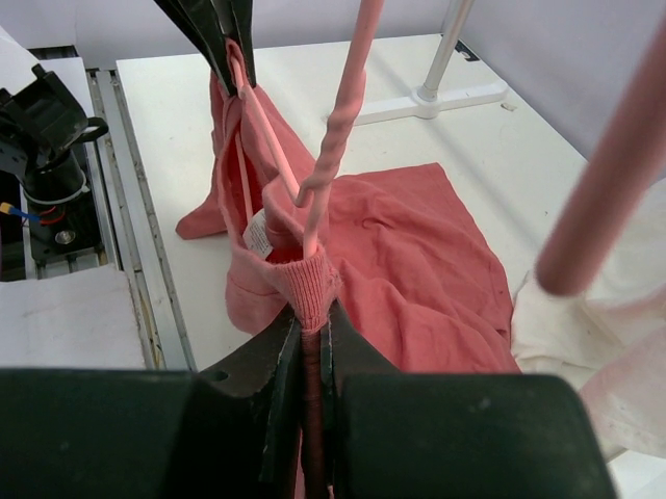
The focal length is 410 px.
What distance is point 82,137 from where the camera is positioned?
49.5cm

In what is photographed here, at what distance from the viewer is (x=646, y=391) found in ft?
0.94

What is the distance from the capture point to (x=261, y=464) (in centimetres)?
6.8

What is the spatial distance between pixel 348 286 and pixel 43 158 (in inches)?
13.36

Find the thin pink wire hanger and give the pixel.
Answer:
(331, 146)

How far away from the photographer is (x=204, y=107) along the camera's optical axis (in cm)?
63.3

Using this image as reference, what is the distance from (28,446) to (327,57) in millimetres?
836

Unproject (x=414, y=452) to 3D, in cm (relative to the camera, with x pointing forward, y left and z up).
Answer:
(3.1, -0.6, -1.5)

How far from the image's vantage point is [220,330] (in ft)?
1.40

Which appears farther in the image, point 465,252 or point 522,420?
point 465,252

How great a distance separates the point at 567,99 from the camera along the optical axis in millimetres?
725

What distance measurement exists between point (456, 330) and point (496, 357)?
0.05 meters

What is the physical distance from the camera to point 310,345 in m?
0.10

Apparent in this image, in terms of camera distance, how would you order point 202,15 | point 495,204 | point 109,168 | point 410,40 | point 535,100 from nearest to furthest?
point 202,15 → point 109,168 → point 495,204 → point 535,100 → point 410,40

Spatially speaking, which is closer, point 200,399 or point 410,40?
point 200,399

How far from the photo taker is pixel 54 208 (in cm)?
46.7

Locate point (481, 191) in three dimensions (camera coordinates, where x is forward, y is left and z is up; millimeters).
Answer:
(615, -224, 97)

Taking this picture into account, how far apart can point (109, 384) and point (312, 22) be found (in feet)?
2.92
